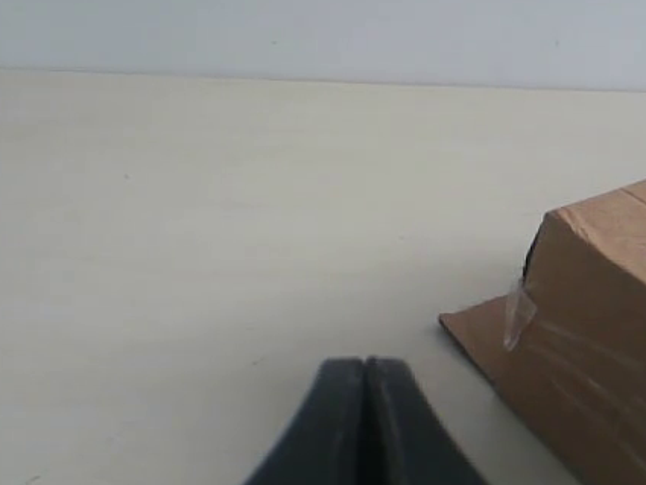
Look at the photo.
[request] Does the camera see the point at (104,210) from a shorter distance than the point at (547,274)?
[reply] no
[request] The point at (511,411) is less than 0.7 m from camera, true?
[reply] yes
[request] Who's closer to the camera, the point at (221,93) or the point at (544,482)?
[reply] the point at (544,482)
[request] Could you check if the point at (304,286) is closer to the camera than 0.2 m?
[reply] no
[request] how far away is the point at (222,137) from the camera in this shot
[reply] approx. 0.574 m
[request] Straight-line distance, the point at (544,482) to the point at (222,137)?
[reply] approx. 0.354 m
